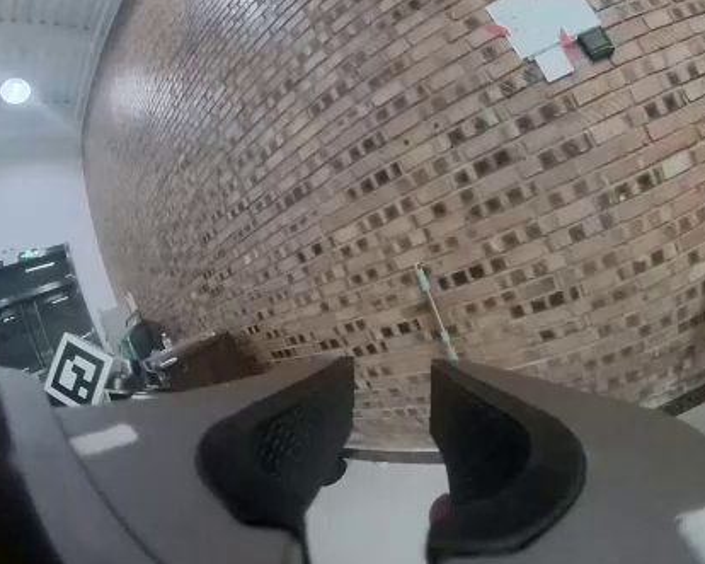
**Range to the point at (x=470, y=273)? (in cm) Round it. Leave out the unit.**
80

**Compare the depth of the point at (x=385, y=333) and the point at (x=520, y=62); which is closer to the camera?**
point at (x=520, y=62)

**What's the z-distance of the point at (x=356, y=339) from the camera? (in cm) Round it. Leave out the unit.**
116

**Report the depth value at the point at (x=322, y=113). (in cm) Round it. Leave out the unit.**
84

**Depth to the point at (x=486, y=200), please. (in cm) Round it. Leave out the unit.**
69

